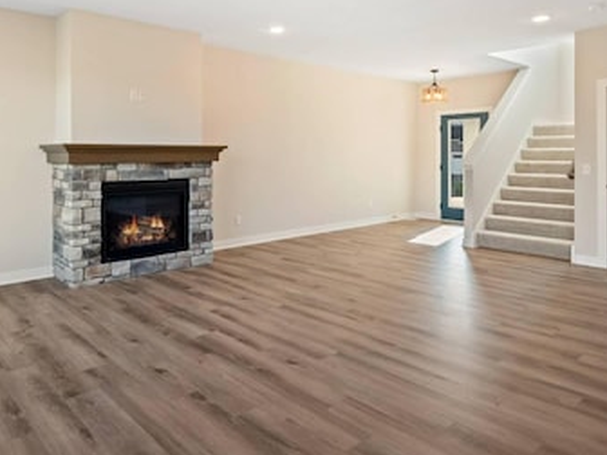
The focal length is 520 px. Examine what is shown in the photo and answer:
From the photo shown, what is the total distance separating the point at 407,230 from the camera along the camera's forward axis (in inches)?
353

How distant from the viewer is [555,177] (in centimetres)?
780

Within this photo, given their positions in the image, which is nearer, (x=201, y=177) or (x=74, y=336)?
(x=74, y=336)

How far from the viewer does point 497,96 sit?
9.28 metres

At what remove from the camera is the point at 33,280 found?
5127 mm

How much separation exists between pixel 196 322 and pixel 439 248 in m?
4.31

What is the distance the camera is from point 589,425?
8.62ft

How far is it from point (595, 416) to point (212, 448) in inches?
74.1

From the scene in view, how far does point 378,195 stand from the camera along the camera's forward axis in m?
9.75

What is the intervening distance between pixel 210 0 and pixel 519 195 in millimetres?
5327

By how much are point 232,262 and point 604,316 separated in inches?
148

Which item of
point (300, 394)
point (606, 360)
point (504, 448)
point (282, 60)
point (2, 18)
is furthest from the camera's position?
point (282, 60)

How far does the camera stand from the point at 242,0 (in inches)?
189

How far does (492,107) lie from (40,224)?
762 centimetres

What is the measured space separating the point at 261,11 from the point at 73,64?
76.8 inches

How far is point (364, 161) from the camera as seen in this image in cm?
935

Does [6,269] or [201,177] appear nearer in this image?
[6,269]

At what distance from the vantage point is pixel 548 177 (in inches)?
309

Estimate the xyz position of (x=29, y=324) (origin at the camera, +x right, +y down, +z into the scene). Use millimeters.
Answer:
(-2126, 748, 3842)

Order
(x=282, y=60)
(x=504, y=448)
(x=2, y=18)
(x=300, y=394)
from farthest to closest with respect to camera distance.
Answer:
(x=282, y=60) → (x=2, y=18) → (x=300, y=394) → (x=504, y=448)

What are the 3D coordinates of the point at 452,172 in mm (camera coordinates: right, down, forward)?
(2813, -1066, 10235)

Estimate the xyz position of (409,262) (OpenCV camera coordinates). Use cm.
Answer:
(124, 42, 637)

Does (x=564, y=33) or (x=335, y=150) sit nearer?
(x=564, y=33)
